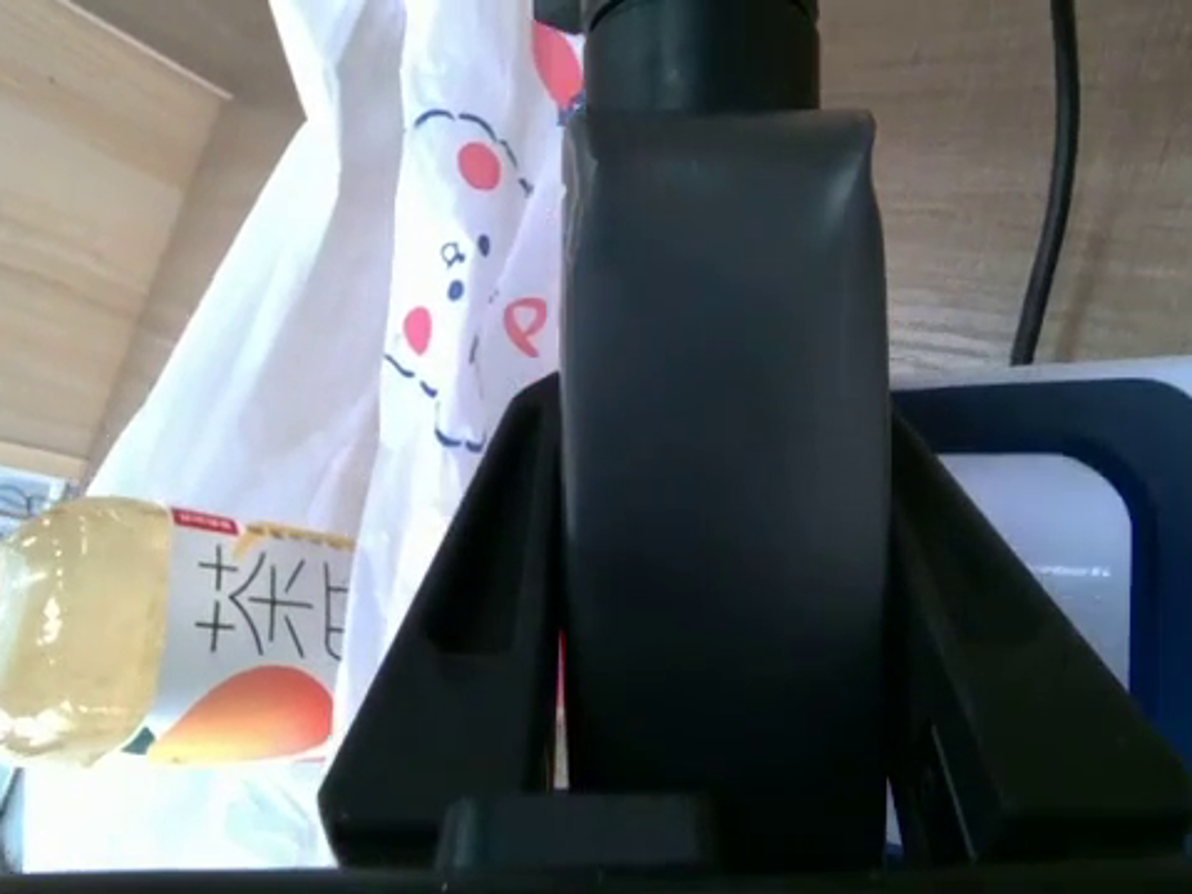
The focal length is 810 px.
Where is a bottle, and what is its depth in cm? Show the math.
Location: (132, 632)
Edges: (91, 500), (91, 763)
Size in pixels = 763 - 500 = 263 px
Physical size ~ 6.2 cm
Distance = focal length * physical size / size in pixels = 810 * 6.2 / 263 = 19.1 cm
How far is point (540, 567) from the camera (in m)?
0.091
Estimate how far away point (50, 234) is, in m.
0.605
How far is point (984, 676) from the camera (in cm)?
7.7
